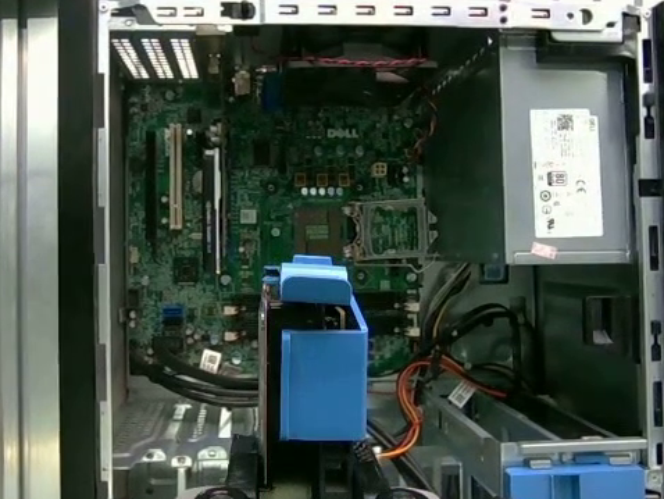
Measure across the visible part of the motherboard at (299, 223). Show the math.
True size ≈ 24.5 cm
Opposite edges: (128, 223), (425, 223)
Apparent size = 425 - 128 = 297 px
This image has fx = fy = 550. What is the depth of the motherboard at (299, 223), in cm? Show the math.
Distance = focal length · true size / apparent size = 550 · 24.5 / 297 = 45.4 cm
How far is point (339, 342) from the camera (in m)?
0.124
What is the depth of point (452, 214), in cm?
41.0
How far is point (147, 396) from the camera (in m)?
0.459
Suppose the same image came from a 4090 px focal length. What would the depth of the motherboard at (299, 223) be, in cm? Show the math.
Distance = focal length · true size / apparent size = 4090 · 24.5 / 297 = 337.4 cm
